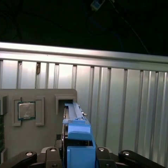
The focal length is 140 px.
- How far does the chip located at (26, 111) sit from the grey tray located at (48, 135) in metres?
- 0.070 meters
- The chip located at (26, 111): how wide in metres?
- 0.034 meters
